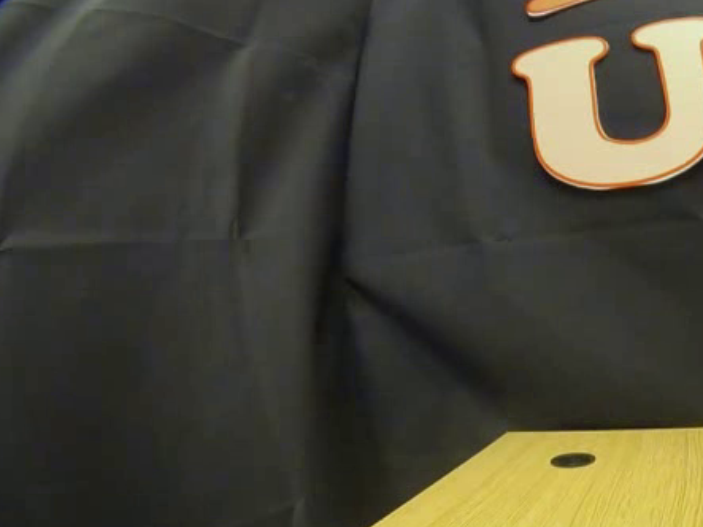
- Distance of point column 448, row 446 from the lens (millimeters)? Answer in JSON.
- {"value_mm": 788}
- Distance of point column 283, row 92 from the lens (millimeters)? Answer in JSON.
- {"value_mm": 783}
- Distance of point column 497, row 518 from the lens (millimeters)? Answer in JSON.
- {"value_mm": 394}
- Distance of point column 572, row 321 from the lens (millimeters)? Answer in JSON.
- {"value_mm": 661}
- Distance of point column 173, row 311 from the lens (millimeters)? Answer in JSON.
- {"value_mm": 600}
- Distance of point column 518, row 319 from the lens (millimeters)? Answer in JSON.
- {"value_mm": 714}
